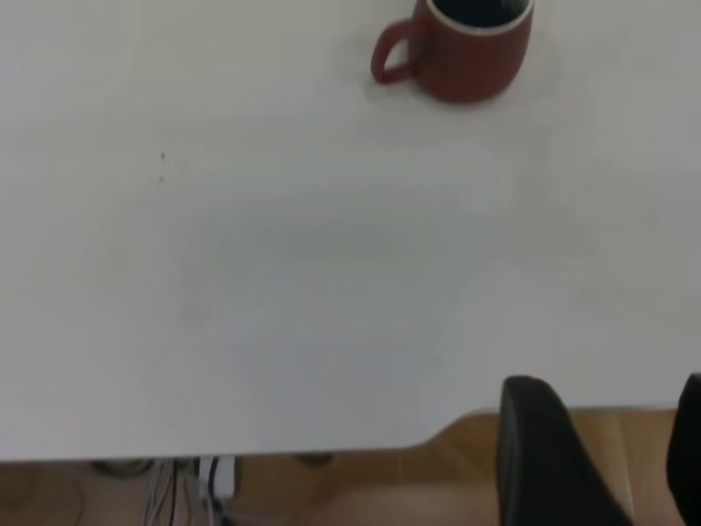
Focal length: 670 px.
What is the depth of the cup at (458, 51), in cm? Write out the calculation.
Real size ≈ 11.5 cm
Edge pixels: (374, 51), (526, 51)
Apparent size = 526 - 374 = 152 px
Distance = focal length * real size / apparent size = 670 * 11.5 / 152 = 50.7 cm
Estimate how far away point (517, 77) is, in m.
0.552
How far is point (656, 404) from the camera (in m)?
0.461
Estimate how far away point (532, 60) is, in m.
0.558
